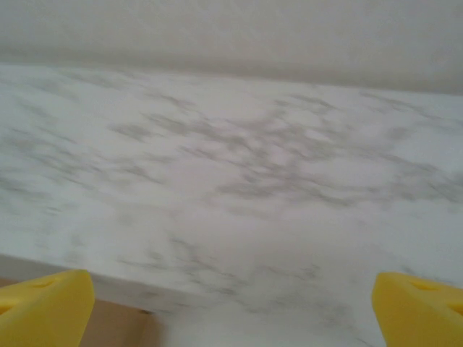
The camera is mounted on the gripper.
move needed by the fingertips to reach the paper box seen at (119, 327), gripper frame left 95 mm / down 143 mm / forward 92 mm
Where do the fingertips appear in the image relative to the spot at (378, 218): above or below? below
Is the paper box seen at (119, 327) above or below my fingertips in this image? below
